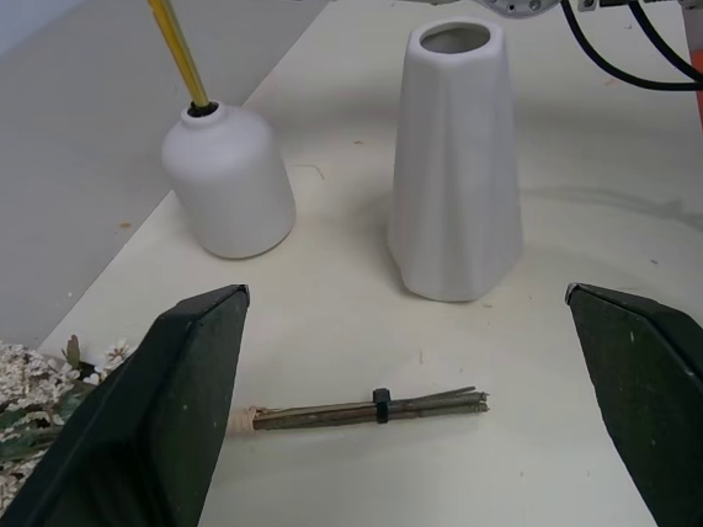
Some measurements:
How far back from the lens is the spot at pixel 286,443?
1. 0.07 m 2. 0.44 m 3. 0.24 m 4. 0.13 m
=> 3. 0.24 m
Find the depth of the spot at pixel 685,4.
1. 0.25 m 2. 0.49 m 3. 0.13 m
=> 1. 0.25 m
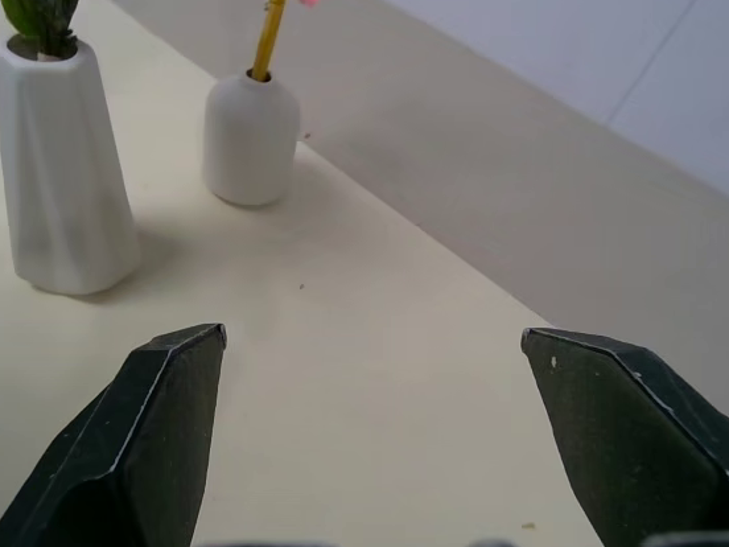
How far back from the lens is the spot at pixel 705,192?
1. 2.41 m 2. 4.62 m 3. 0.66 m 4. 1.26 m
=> 3. 0.66 m
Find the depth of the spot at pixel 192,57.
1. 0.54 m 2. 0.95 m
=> 1. 0.54 m
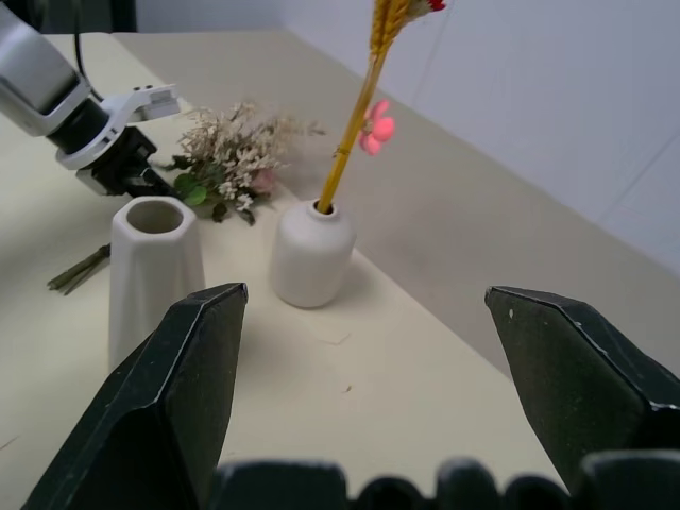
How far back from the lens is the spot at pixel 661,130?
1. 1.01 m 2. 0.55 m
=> 2. 0.55 m
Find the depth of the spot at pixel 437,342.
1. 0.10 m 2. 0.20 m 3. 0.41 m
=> 3. 0.41 m
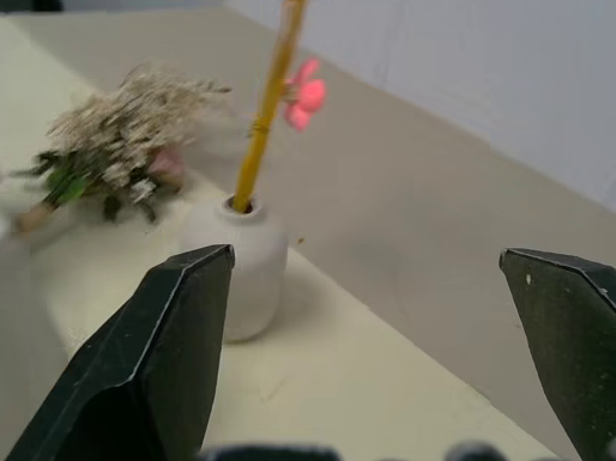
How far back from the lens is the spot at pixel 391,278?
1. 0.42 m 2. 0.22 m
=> 1. 0.42 m
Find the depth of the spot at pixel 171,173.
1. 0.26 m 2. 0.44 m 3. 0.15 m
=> 2. 0.44 m
